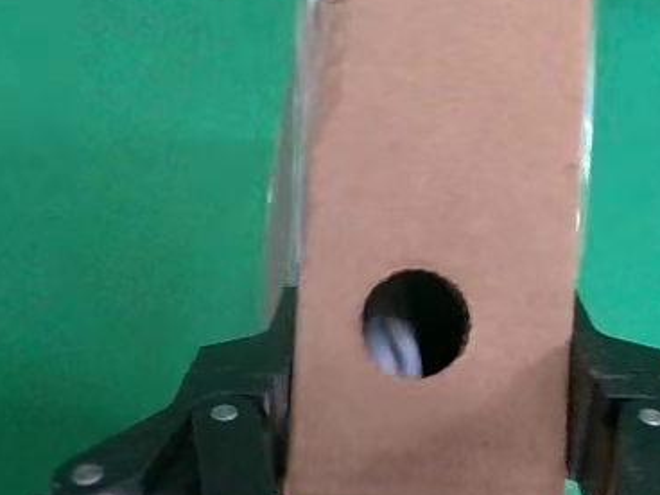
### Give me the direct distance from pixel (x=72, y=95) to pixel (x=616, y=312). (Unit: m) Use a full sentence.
The real-world distance between pixel (x=72, y=95) and pixel (x=616, y=312) is approximately 0.297 meters.

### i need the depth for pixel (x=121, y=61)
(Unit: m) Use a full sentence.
Pixel (x=121, y=61) is at a depth of 0.402 meters.

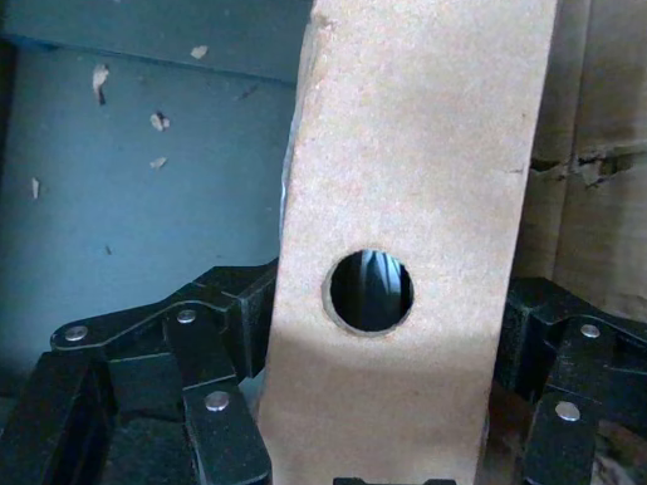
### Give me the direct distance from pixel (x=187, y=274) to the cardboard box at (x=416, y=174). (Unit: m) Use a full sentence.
The real-world distance between pixel (x=187, y=274) and the cardboard box at (x=416, y=174) is approximately 0.176 meters.

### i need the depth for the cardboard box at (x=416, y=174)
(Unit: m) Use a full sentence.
The cardboard box at (x=416, y=174) is at a depth of 0.119 meters.

